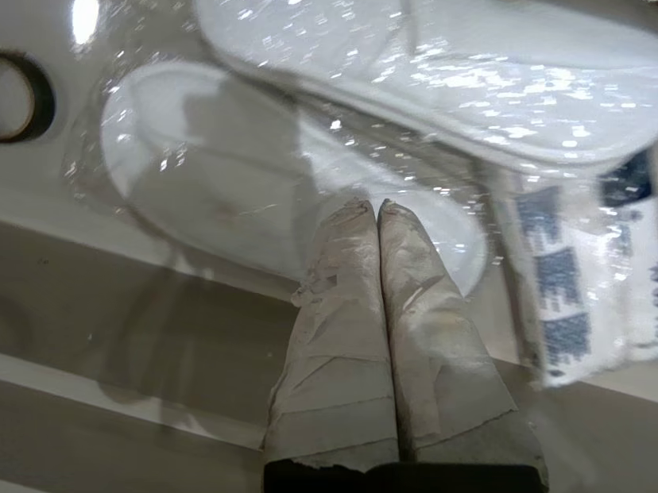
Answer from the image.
What's the depth to the spot at (281, 179)? (in mm) Digits only.
313
am i right that the spot at (149, 244) is further from camera than the spot at (556, 214)
(Y/N)
Y.
Please report the distance between the lens and the spot at (152, 89). (in mm) Digits only.
302
